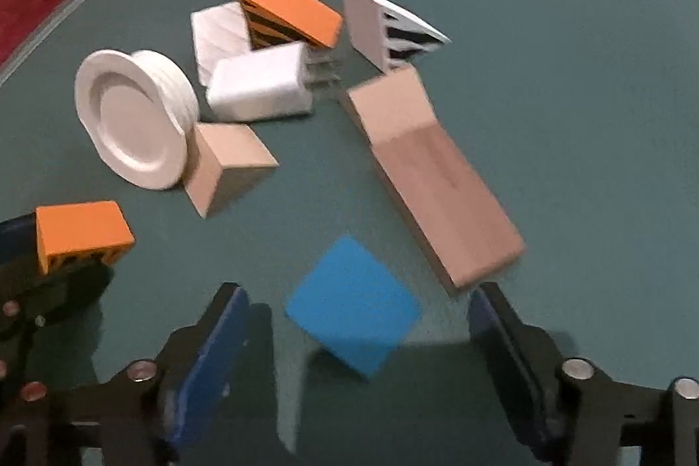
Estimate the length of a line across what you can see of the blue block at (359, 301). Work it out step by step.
True size ~ 3.1 cm
Opposite edges: (322, 346), (388, 269)
Size in pixels = sqrt((388 - 322)**2 + (346 - 269)**2) = 101 px
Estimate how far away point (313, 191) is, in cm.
15.3
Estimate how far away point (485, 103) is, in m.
0.169
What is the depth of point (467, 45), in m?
0.190
